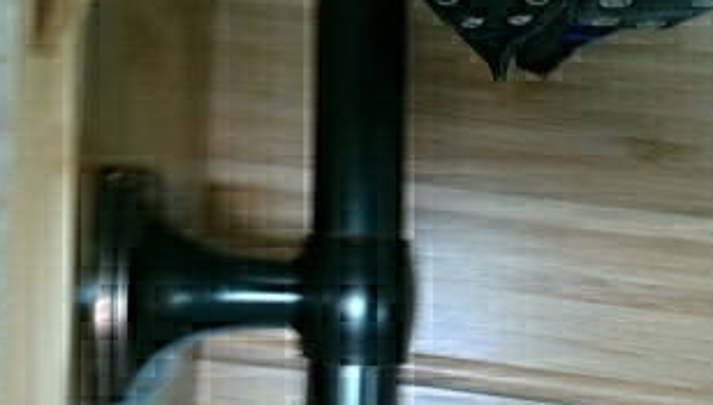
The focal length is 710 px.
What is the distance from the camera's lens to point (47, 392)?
0.436ft

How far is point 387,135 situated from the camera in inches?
6.53

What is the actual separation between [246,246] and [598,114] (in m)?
0.12

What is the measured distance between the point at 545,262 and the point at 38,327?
14.2cm

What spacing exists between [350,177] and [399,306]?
1.24 inches

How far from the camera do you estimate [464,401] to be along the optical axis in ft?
0.70

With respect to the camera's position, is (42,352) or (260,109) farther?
(260,109)

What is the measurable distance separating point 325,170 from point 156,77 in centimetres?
5.0

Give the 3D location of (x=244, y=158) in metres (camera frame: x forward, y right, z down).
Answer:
(0.224, -0.035, -0.014)

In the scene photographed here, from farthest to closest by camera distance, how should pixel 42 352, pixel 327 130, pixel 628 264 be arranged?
1. pixel 628 264
2. pixel 327 130
3. pixel 42 352

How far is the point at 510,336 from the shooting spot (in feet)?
0.70

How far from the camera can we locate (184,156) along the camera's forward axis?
0.20 meters

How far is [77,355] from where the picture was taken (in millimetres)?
137

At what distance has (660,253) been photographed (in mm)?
213

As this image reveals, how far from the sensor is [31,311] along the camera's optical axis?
0.438 ft

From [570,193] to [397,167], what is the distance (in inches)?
2.95

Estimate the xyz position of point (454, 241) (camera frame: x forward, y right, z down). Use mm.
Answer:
(218, 30, 12)

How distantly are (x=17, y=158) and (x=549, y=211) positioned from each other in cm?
14.7

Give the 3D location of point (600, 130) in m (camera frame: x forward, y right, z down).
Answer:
(0.218, 0.075, -0.022)

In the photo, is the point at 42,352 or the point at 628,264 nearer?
the point at 42,352

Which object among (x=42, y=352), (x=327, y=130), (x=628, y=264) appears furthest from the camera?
(x=628, y=264)

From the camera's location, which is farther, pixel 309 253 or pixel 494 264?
pixel 494 264

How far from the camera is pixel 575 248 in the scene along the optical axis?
0.707 ft
